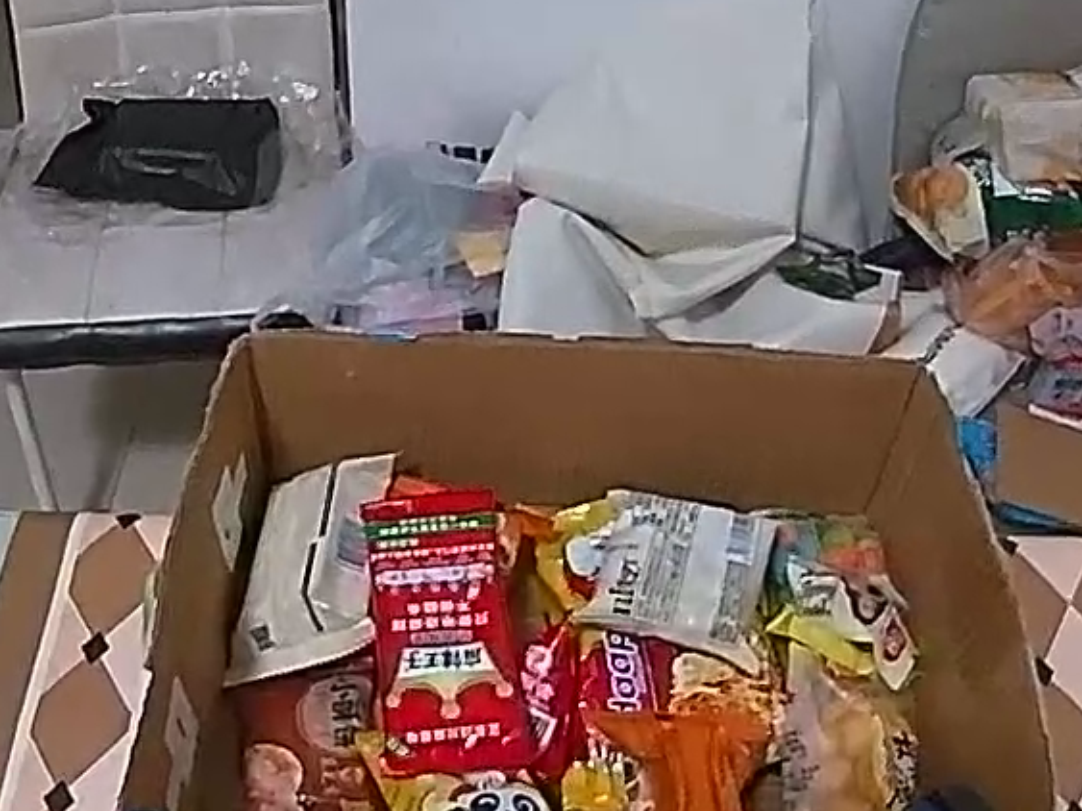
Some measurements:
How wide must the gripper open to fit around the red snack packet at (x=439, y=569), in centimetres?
6.1
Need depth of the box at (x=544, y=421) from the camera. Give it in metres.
0.575
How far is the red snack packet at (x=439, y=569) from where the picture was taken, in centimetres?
54.1
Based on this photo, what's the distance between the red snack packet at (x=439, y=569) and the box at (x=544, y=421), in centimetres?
9.4
